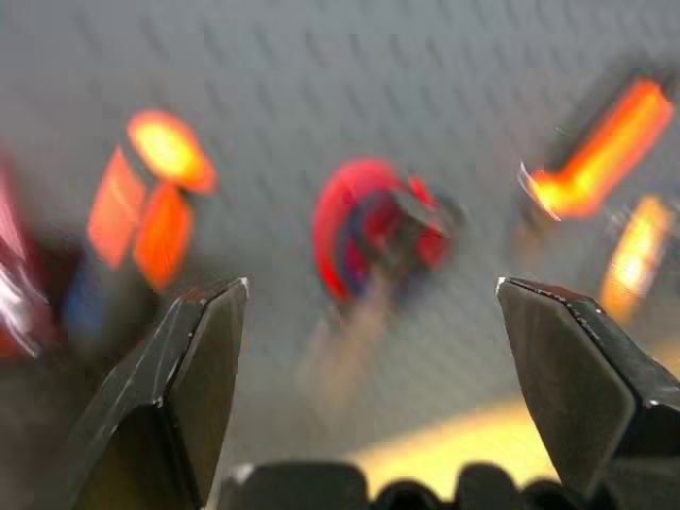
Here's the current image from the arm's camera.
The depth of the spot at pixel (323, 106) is 22 cm.
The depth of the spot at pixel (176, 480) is 7 cm.
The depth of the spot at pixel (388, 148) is 25 cm.
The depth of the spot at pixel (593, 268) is 38 cm.
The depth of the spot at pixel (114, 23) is 17 cm.
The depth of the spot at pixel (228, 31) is 19 cm.
